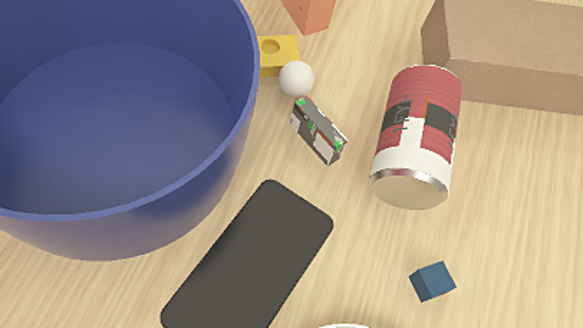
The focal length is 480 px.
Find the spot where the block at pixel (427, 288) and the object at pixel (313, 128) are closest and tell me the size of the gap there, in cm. 12.1 cm.
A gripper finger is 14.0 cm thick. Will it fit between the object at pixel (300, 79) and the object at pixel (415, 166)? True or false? False.
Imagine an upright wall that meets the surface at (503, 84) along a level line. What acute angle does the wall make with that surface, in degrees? 0 deg.
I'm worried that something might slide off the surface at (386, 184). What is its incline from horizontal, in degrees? 90 deg.
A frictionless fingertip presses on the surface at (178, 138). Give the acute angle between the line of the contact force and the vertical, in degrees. 0 deg.
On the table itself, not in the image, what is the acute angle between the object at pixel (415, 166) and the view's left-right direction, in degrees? 74 deg.
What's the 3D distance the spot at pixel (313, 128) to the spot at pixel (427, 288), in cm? 16.5 cm.
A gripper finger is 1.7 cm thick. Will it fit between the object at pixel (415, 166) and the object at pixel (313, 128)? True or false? True.
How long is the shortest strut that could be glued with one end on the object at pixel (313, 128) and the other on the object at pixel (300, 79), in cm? 1.6 cm.
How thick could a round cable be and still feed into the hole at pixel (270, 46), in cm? 2.0 cm.
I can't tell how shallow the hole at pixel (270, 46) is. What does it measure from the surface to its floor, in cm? 0.8 cm.
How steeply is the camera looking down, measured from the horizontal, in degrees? 61 deg.
